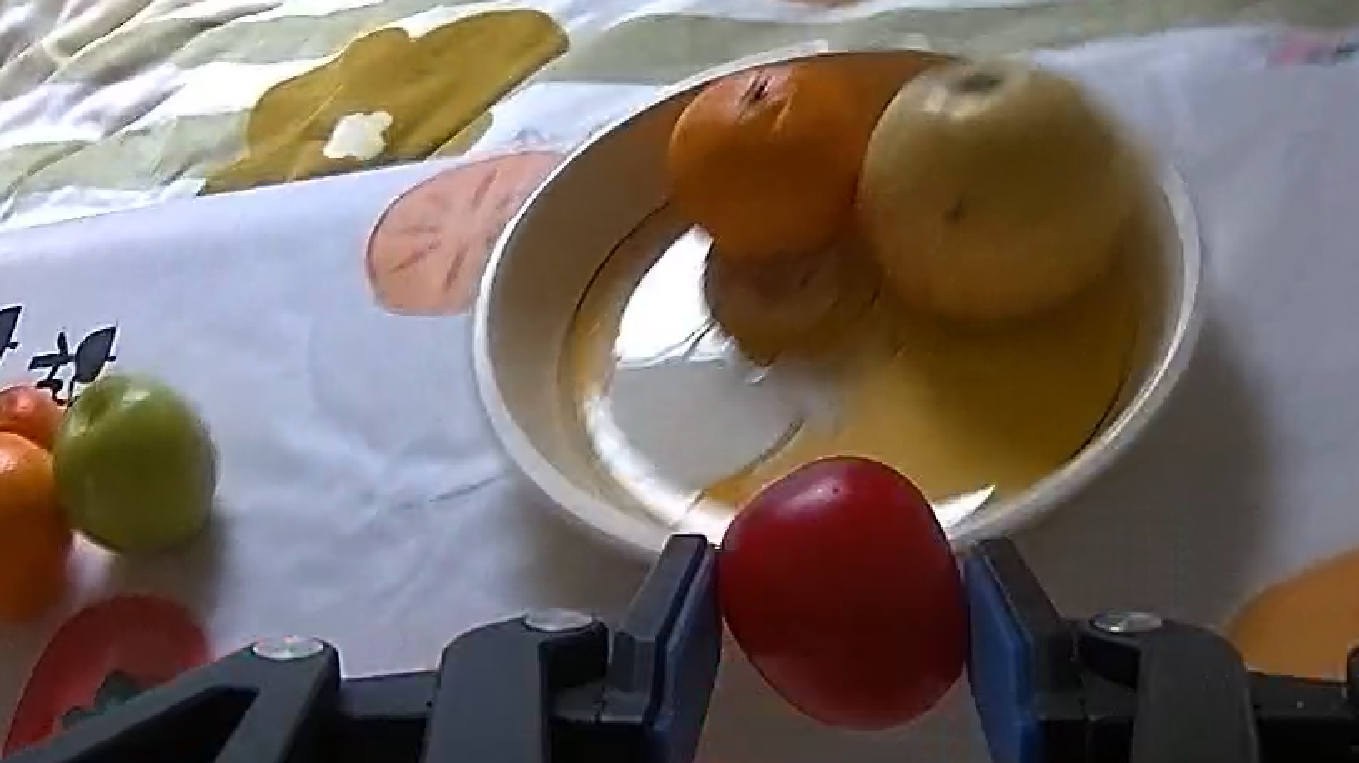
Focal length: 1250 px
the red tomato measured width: 0.025 metres.
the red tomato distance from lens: 0.129 metres.
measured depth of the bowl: 0.315 metres.
